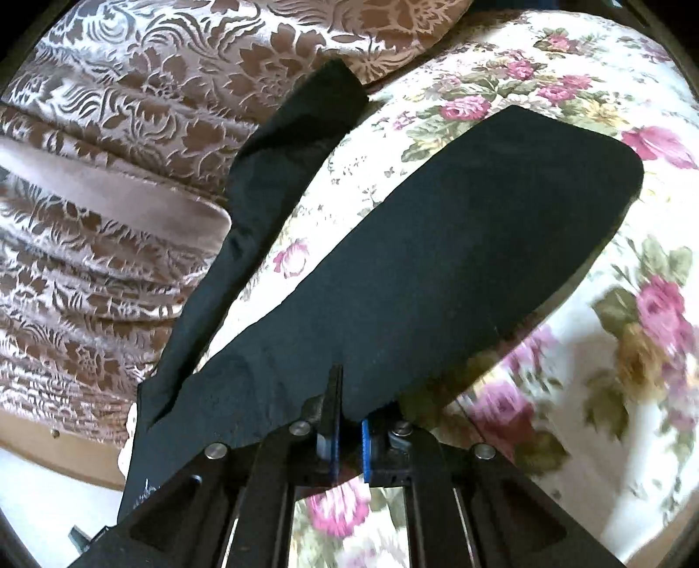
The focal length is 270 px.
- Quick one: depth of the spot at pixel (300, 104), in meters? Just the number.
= 0.271
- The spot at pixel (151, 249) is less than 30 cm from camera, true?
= no
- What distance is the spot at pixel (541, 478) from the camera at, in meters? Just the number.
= 0.083
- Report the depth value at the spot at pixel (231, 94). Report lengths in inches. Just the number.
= 12.1
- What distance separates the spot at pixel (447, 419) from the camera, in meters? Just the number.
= 0.130
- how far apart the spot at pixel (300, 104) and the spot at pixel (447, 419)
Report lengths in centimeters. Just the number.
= 36.5
